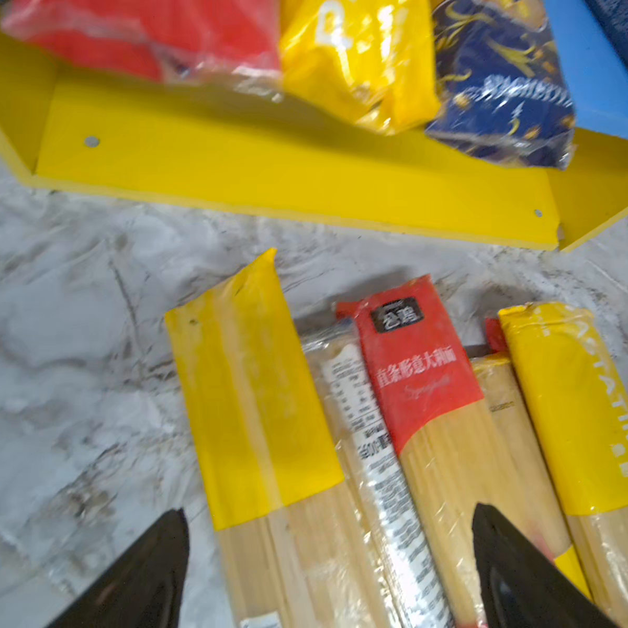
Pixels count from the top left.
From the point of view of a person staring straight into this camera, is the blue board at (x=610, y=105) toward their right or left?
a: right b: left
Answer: b
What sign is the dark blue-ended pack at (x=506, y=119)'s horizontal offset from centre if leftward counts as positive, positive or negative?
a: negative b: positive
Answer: a
